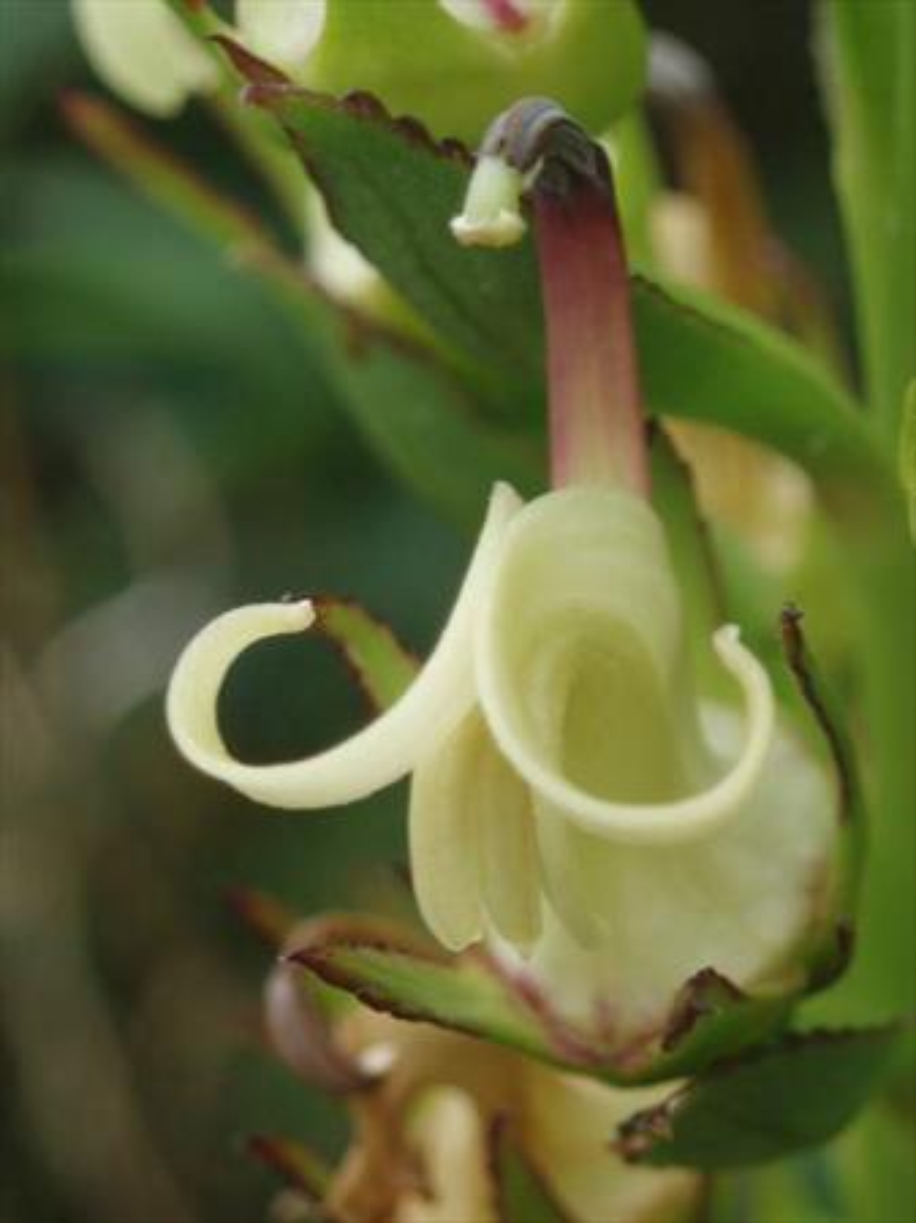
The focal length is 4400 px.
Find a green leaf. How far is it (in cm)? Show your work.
Location: (506, 297)
Endpoints: (251, 96), (882, 476)
Apparent span = sqrt((882 - 251)**2 + (476 - 96)**2) = 737 px
True span ~ 2.7 cm
Distance from the camera = focal length * true span / apparent span = 4400 * 2.7 / 737 = 16.1 cm
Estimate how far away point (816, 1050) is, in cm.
16.0
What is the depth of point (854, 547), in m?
0.17
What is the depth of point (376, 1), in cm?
15.9
